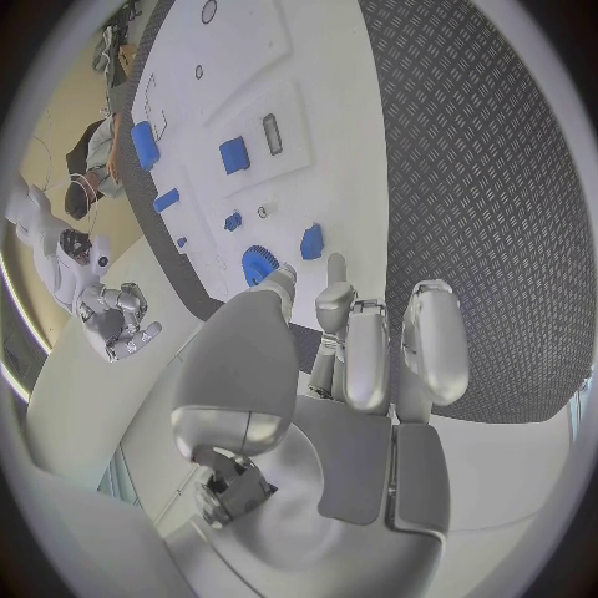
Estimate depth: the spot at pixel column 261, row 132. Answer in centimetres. 10
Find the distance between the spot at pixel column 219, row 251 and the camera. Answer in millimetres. 231
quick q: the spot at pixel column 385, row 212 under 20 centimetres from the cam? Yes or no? yes
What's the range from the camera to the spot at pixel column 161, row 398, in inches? 40
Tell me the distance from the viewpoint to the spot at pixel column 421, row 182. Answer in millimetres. 84
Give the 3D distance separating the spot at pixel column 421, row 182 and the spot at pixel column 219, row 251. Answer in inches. 10
